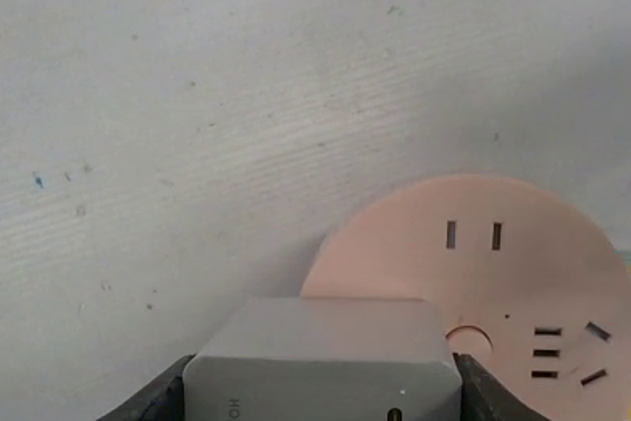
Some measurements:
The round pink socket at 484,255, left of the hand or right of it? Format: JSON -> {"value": "right"}
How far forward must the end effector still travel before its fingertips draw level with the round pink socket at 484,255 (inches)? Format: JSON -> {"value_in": 1.4}
